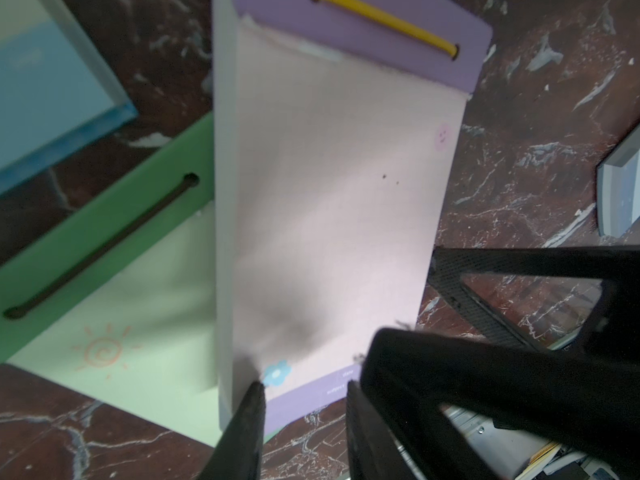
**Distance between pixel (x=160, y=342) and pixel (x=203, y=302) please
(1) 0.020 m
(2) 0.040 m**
1

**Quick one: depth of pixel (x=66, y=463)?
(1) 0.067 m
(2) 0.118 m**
2

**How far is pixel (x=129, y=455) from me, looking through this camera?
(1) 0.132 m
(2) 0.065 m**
1

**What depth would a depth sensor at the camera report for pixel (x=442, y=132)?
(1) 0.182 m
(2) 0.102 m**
2

